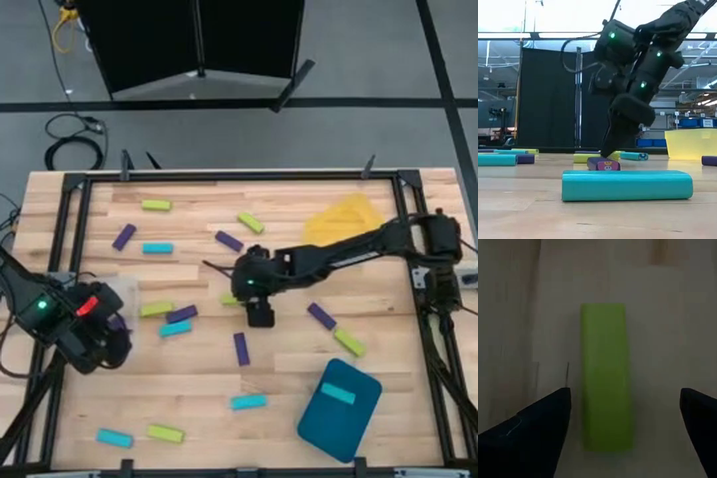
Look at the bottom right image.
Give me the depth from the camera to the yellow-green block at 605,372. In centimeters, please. Roughly 10.6 centimeters.
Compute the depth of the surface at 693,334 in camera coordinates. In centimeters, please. Roughly 12.7 centimeters.
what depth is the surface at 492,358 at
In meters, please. Roughly 0.118 meters.
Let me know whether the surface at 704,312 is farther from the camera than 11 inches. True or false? False.
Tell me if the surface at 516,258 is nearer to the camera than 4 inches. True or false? False.
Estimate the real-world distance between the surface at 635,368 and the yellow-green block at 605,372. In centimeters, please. Roughly 2.4 centimeters.
